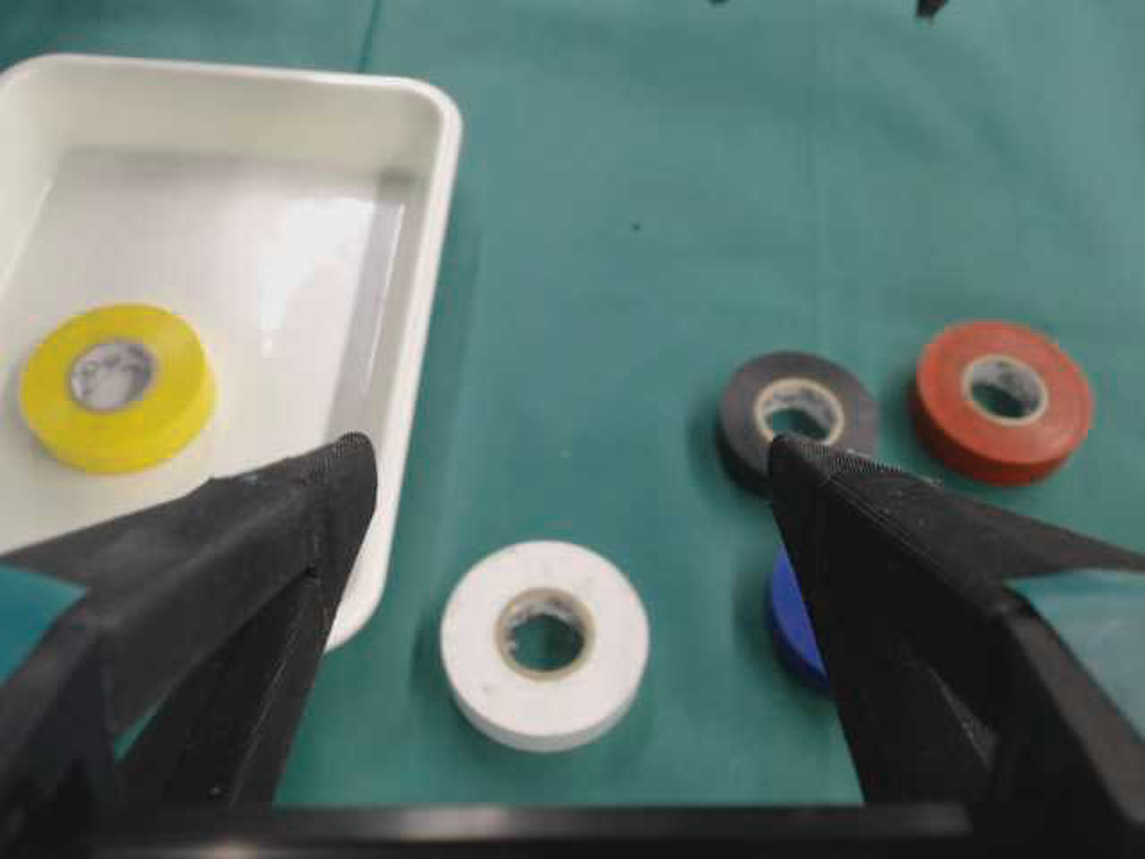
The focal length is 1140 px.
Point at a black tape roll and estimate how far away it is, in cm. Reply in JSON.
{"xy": [820, 398], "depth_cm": 48.1}
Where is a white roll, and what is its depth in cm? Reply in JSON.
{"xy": [534, 711], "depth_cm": 40.1}
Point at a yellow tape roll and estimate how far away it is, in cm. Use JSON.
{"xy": [117, 389], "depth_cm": 47.1}
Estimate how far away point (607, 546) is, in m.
0.456
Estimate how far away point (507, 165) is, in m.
0.569
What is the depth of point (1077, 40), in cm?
63.9
